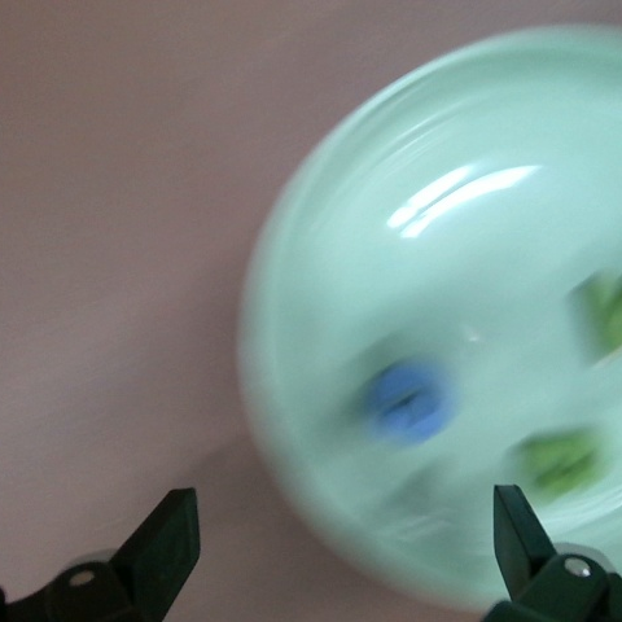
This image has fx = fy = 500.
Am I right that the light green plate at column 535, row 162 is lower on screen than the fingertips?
Nope.
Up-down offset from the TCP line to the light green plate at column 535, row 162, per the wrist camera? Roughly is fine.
I'd say 112 mm up.
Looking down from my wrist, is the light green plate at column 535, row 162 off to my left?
nope
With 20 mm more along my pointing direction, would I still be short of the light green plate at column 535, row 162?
yep
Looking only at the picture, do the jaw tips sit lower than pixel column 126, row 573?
Nope.
